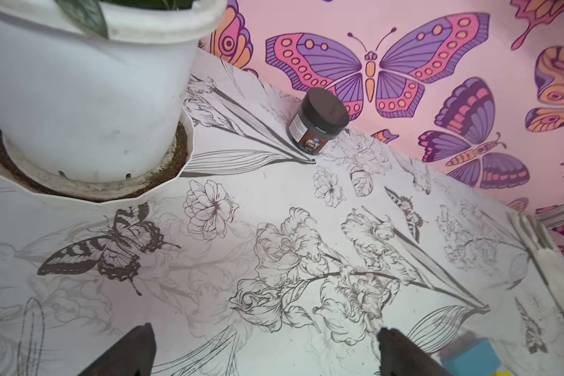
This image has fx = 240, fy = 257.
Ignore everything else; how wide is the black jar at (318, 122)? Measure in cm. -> The black jar at (318, 122): about 6.2 cm.
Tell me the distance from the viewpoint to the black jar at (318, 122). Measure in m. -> It's roughly 0.309 m from the lens.
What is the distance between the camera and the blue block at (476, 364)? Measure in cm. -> Approximately 27.7 cm.
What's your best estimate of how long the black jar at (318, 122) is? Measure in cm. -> It's about 8.7 cm long.
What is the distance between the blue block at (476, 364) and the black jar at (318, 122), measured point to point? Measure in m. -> Around 0.331 m.
